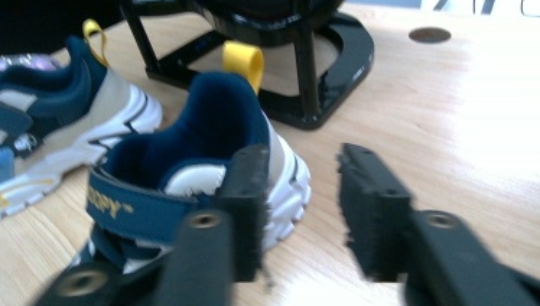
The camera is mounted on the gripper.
**Pixel (335, 251) to pixel (201, 68), how far?
A. 609 millimetres B. 310 millimetres**
B

**How much distance separates the camera from pixel (18, 293)?
A. 472 millimetres B. 217 millimetres**
B

**Need depth of pixel (13, 145) from the camera.
A. 1021 millimetres B. 255 millimetres C. 643 millimetres D. 405 millimetres**
B

**Report the depth difference of pixel (335, 251) with respect to pixel (94, 228).
A. 48 millimetres B. 29 millimetres**
A

**what is distance of pixel (201, 68) to the camera
A. 175 millimetres B. 418 millimetres C. 271 millimetres D. 113 millimetres**
B

